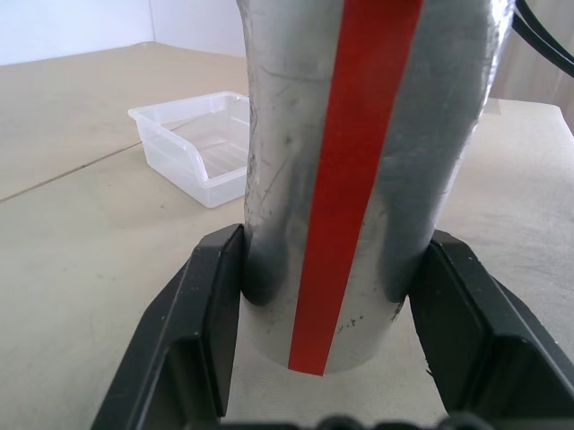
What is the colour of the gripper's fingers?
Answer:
Black
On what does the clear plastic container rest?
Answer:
On the table
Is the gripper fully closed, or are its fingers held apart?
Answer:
Its fingers are held apart
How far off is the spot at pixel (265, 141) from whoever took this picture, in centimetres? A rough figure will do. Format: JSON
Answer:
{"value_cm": 7}
